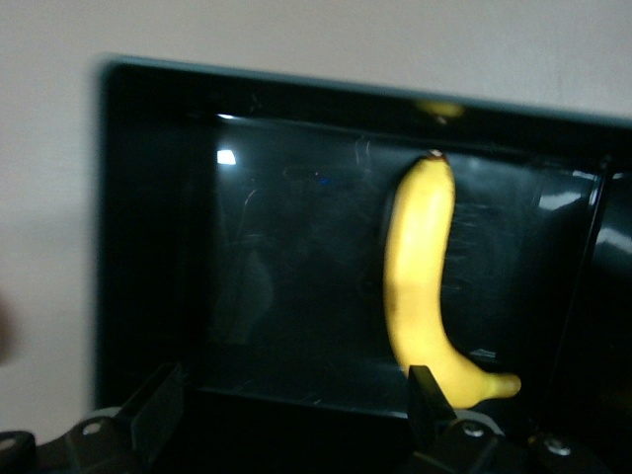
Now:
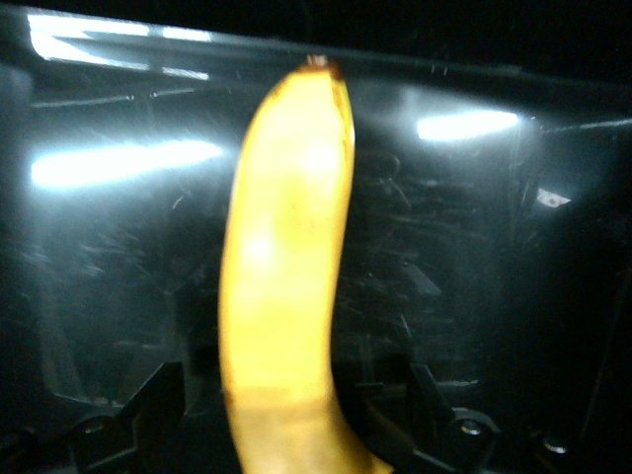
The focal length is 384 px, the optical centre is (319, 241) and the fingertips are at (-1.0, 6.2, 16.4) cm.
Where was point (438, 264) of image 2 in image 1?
[487, 248]
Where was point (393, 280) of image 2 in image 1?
[463, 256]
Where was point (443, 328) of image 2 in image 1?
[488, 281]
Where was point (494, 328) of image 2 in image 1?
[513, 281]
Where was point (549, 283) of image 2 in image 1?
[543, 257]
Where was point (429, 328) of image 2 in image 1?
[480, 281]
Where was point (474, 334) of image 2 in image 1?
[503, 284]
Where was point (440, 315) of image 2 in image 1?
[487, 274]
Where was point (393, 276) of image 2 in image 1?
[463, 254]
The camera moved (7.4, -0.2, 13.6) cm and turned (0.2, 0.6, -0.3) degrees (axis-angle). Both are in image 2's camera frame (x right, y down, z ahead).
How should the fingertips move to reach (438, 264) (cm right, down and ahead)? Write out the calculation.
In image 1: (487, 248)
Lens distortion: small
Without the rotation = (487, 248) rotated by (-0.2, -0.6, 0.3) degrees = (482, 250)
Disparity in x = 482 - 438 = 44 px
Pixels from centre = 482 - 319 = 163 px
Depth = (focal length * move right - pixels from centre * move ahead) / disparity = (384 * 7.4 - 163 * 13.6) / 44 = (2841.6 - 2216.8) / 44 = 624.8 / 44 = 14.2 cm
Right of the camera = (x - centre x) * depth / focal length = (438 - 319) * 14.2 / 384 = 4.4 cm
Down from the camera = (y - centre y) * depth / focal length = (264 - 241) * 14.2 / 384 = 0.9 cm
Offset = (right, down, depth) - fingertips = (4.4, 0.9, 14.2) - (-1.0, 6.2, 16.4) = (5.4, -5.3, -2.2) cm
Between the fingers? no
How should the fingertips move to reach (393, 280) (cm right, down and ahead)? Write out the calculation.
In image 1: (463, 256)
Lens distortion: small
Without the rotation = (463, 256) rotated by (-0.2, -0.6, 0.3) degrees = (458, 258)
Disparity in x = 458 - 393 = 65 px
Pixels from centre = 458 - 319 = 139 px
Depth = (focal length * move right - pixels from centre * move ahead) / disparity = (384 * 7.4 - 139 * 13.6) / 65 = (2841.6 - 1890.4) / 65 = 951.2 / 65 = 14.6 cm
Right of the camera = (x - centre x) * depth / focal length = (393 - 319) * 14.6 / 384 = 2.8 cm
Down from the camera = (y - centre y) * depth / focal length = (280 - 241) * 14.6 / 384 = 1.5 cm
Offset = (right, down, depth) - fingertips = (2.8, 1.5, 14.6) - (-1.0, 6.2, 16.4) = (3.8, -4.7, -1.8) cm
Between the fingers? no
